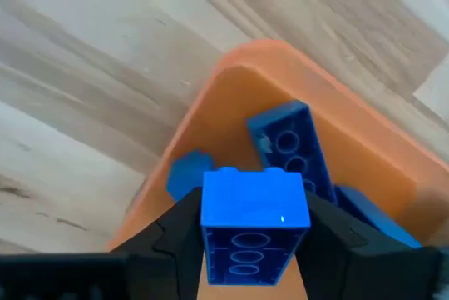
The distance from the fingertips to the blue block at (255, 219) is 34 millimeters.
